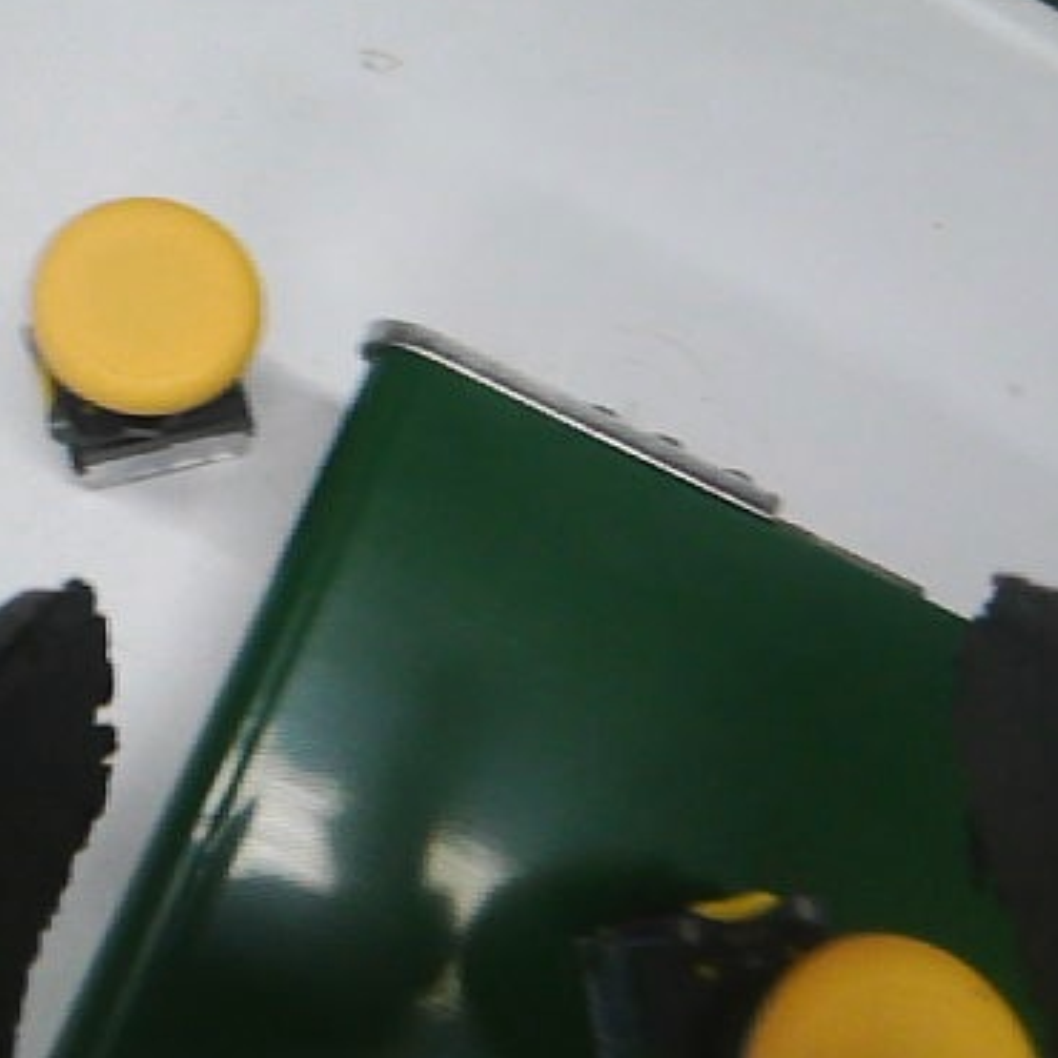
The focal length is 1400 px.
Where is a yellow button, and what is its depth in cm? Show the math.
Pixel: (144, 290)
Opposite edges: (32, 307), (261, 307)
Apparent size = 261 - 32 = 229 px
Actual size ≈ 3.7 cm
Depth = focal length * actual size / apparent size = 1400 * 3.7 / 229 = 22.6 cm
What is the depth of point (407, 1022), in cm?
22.0
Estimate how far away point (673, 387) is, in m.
0.339
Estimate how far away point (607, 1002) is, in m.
0.158
